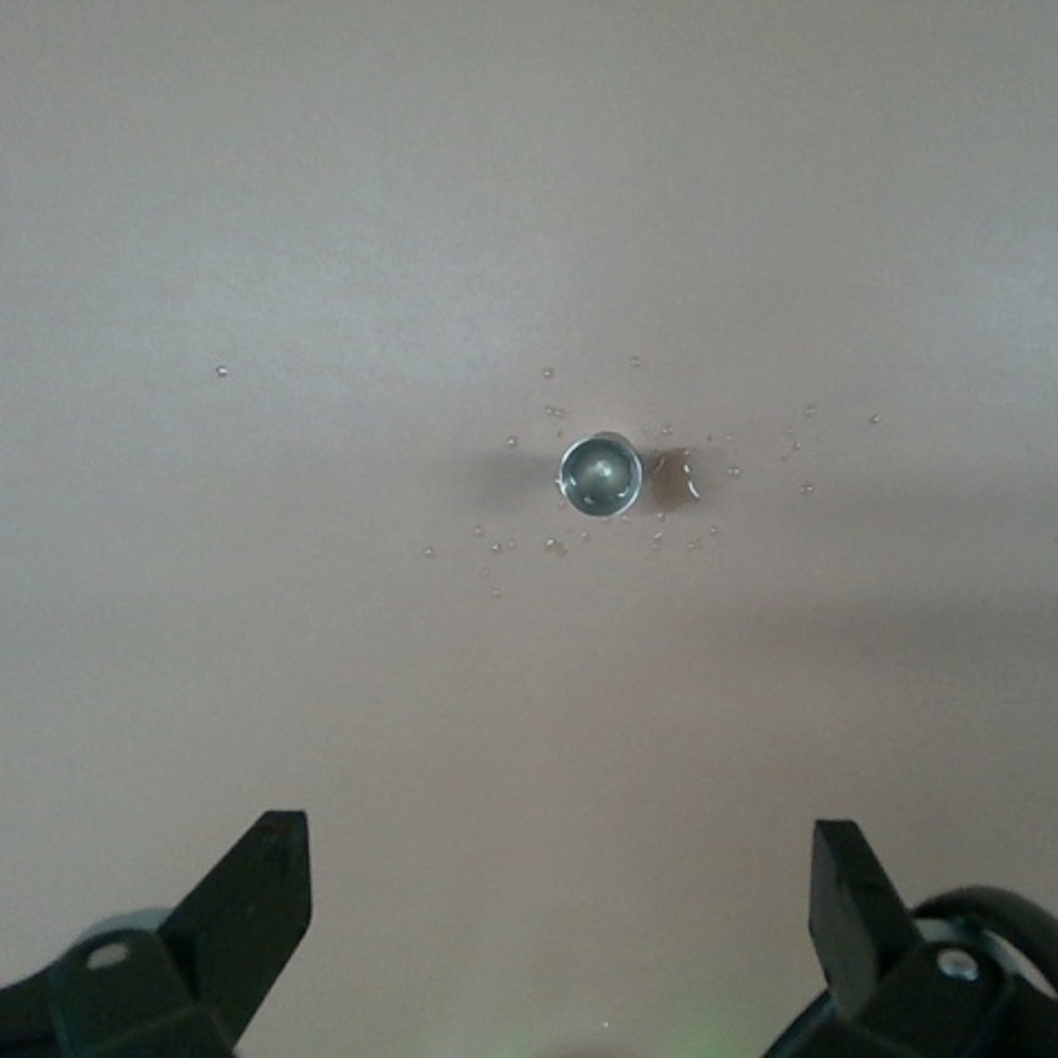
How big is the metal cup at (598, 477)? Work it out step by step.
True span ~ 5.0 cm
Edge pixels: (572, 504), (631, 444)
Apparent span = sqrt((631 - 572)**2 + (504 - 444)**2) = 84 px
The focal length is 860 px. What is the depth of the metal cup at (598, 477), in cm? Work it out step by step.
Distance = focal length * true span / apparent span = 860 * 5.0 / 84 = 51.2 cm
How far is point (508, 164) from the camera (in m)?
0.584
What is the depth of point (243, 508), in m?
0.631
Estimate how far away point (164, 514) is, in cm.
63.3
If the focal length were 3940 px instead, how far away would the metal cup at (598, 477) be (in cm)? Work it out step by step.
Distance = focal length * true span / apparent span = 3940 * 5.0 / 84 = 234.5 cm
